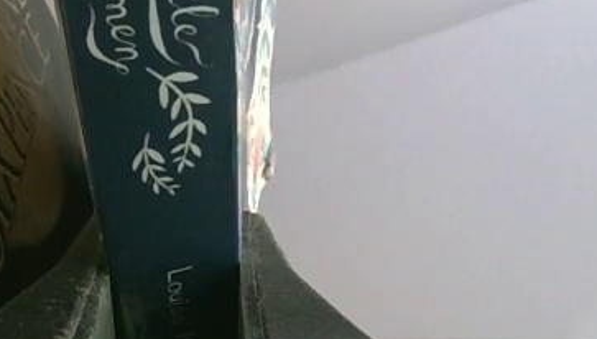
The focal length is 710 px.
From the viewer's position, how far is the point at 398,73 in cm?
76.3

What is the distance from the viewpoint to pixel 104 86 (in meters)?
0.08

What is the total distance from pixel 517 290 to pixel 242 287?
24.85 inches

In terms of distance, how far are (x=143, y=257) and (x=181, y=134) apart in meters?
0.02

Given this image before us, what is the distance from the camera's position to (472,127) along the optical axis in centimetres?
74.0

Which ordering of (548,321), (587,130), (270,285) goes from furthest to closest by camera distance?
(587,130)
(548,321)
(270,285)

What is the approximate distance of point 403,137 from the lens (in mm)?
742

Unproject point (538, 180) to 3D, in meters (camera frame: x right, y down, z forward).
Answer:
(0.230, 0.009, 0.719)

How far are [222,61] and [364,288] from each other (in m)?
0.64

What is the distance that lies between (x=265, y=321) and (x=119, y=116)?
3.1 centimetres

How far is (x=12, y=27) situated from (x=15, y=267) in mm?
74

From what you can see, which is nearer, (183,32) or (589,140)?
(183,32)

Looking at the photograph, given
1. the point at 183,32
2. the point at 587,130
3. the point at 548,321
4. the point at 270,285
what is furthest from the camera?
the point at 587,130

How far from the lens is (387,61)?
2.521 ft

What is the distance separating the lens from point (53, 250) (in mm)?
162

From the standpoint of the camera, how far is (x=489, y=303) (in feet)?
2.26

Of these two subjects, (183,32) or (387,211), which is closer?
(183,32)

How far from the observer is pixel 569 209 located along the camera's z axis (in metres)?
0.71

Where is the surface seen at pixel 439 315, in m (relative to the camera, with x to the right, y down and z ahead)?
(0.129, 0.135, 0.689)

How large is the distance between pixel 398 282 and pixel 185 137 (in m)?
0.63

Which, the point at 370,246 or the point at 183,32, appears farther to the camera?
the point at 370,246

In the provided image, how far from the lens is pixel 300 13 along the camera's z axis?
0.66m

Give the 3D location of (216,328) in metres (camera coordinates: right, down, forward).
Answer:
(-0.013, 0.024, 0.111)
